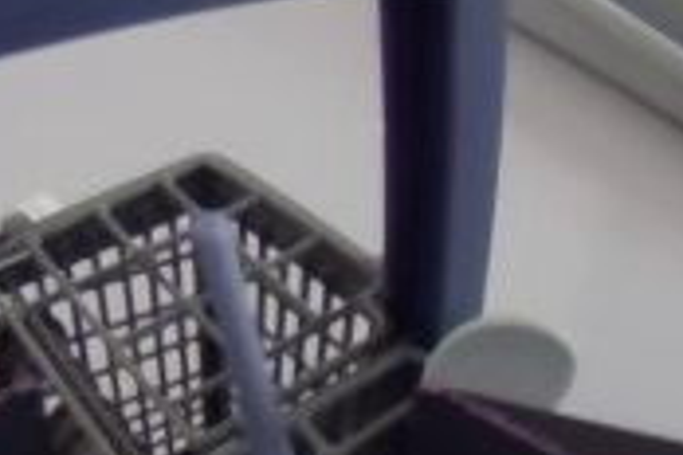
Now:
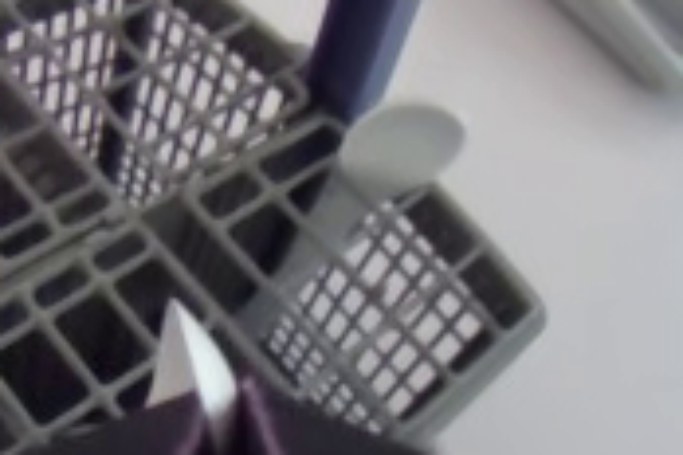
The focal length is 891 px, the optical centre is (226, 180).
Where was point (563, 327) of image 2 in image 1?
out of view
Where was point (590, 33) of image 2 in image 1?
out of view
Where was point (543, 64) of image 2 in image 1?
out of view
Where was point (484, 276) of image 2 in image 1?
out of view
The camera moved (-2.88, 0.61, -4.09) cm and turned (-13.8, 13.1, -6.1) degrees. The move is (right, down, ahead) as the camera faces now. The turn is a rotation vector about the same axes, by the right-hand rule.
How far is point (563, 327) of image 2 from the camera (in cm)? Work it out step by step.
In image 1: out of view, so can't triangulate
Estimated depth: about 34.3 cm
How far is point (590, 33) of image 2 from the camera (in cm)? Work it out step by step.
In image 1: out of view, so can't triangulate
Estimated depth: about 47.6 cm
